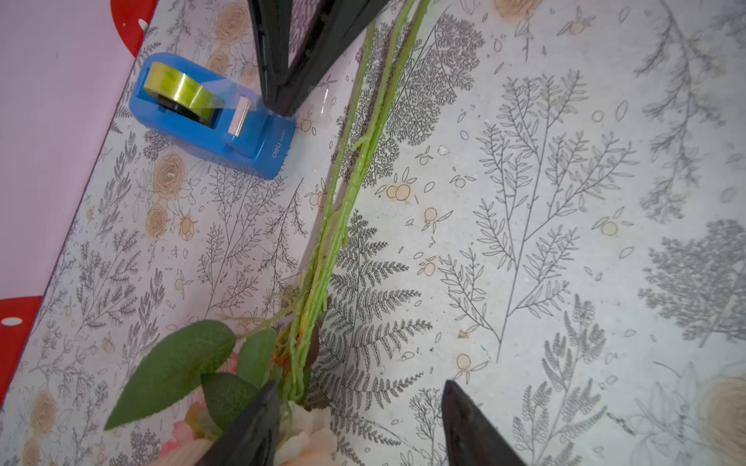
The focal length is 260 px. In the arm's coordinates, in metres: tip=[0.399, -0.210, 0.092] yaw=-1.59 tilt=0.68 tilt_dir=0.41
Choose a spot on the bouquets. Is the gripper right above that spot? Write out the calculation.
Bouquets: pixel (344, 201)
Going straight down, the gripper lands at: (402, 342)
Offset right in the picture ≈ -0.034 m
Offset up in the picture ≈ 0.085 m
Picture right, in the arm's axes = (cos(yaw), sin(yaw)) = (cos(-1.59), sin(-1.59)) = (-0.019, -1.000)
Picture up, in the arm's axes = (-sin(yaw), cos(yaw)) = (1.000, -0.019)
Move = offset right * picture right + offset up * picture up = -0.034 * (-0.019, -1.000) + 0.085 * (1.000, -0.019) = (0.086, 0.032) m
New position = tip + move = (0.399, -0.210) + (0.086, 0.032) = (0.485, -0.178) m
Length of the move = sqrt(0.086^2 + 0.032^2) = 0.092 m
Lined up (within 0.02 m)? 0.092 >= 0.02, so no
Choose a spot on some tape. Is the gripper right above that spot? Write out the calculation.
Tape: pixel (180, 91)
Going straight down, the gripper lands at: (402, 342)
Offset right in the picture ≈ -0.135 m
Offset up in the picture ≈ 0.155 m
Picture right, in the arm's axes = (cos(yaw), sin(yaw)) = (cos(-1.59), sin(-1.59)) = (-0.019, -1.000)
Picture up, in the arm's axes = (-sin(yaw), cos(yaw)) = (1.000, -0.019)
Move = offset right * picture right + offset up * picture up = -0.135 * (-0.019, -1.000) + 0.155 * (1.000, -0.019) = (0.158, 0.132) m
New position = tip + move = (0.399, -0.210) + (0.158, 0.132) = (0.557, -0.078) m
Length of the move = sqrt(0.158^2 + 0.132^2) = 0.206 m
Lined up (within 0.02 m)? 0.206 >= 0.02, so no
